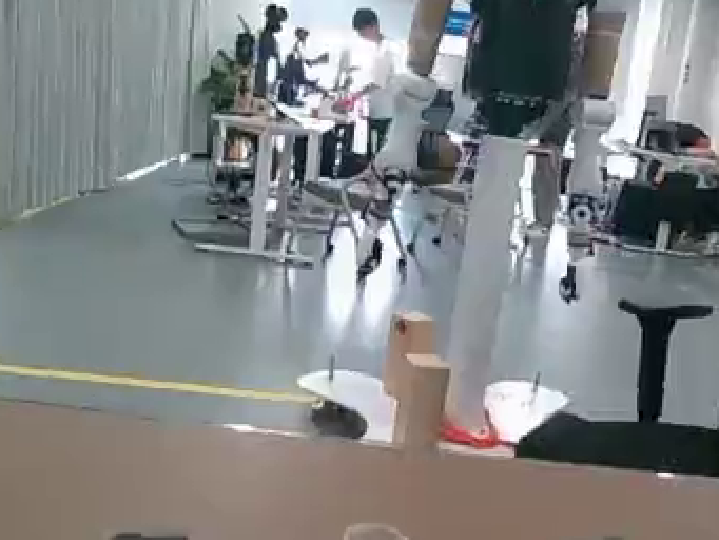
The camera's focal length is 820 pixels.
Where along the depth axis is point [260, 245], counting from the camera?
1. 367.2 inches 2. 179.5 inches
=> 2
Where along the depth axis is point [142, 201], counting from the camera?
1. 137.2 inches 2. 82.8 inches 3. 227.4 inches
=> 3
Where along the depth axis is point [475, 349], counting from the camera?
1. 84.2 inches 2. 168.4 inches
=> 1
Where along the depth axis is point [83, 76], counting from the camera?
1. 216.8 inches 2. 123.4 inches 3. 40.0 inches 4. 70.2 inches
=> 1
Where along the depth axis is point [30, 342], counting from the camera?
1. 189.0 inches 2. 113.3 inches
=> 2
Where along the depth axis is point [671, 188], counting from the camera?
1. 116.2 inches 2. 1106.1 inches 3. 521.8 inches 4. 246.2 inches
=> 4
